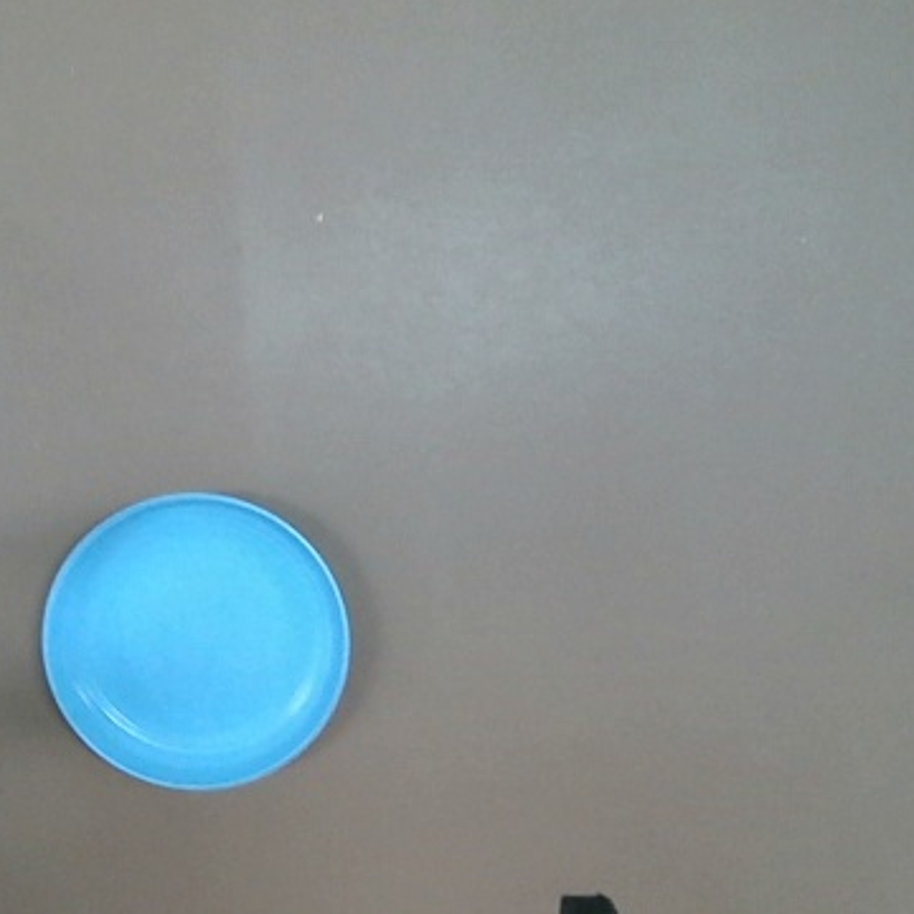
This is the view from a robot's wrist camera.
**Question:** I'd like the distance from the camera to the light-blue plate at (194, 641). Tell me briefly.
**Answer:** From the viewpoint of this photo, the light-blue plate at (194, 641) is 65.8 cm away.

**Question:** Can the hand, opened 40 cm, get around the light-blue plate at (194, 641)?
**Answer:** Yes

